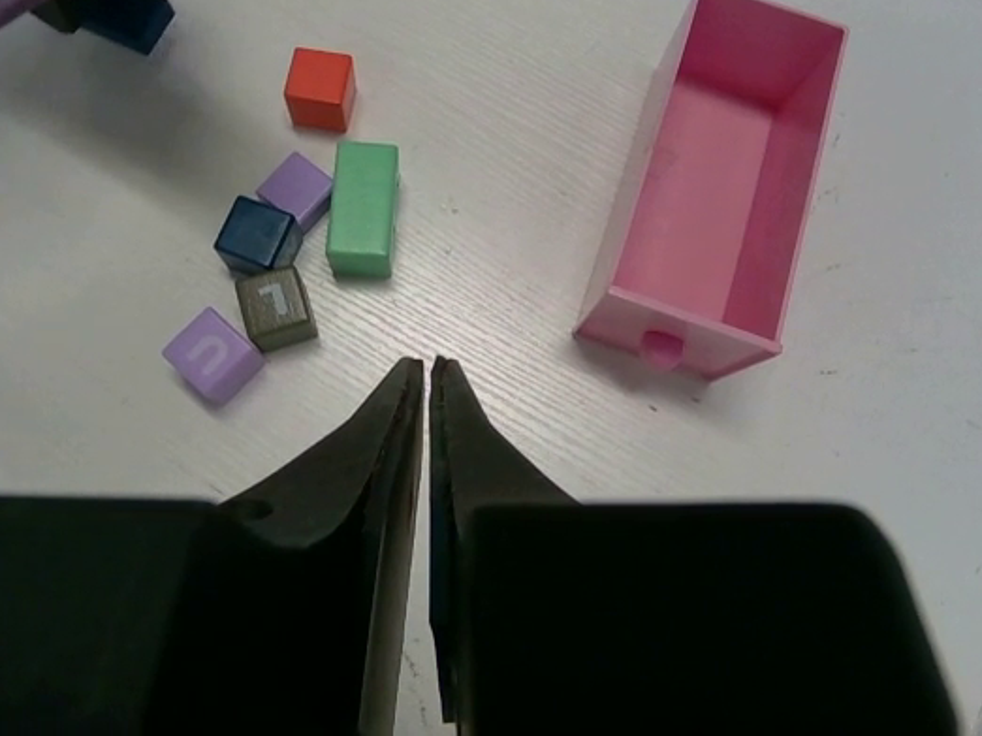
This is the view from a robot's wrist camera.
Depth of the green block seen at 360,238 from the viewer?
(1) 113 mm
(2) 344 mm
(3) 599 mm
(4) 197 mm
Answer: (2)
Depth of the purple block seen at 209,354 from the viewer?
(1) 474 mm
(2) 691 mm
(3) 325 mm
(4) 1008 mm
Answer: (3)
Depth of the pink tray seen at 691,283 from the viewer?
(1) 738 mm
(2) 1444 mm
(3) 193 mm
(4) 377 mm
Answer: (4)
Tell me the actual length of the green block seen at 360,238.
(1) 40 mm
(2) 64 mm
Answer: (2)
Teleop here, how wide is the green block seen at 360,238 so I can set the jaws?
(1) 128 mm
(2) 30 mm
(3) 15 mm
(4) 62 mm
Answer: (2)
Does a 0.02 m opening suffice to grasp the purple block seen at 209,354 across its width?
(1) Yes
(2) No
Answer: (2)
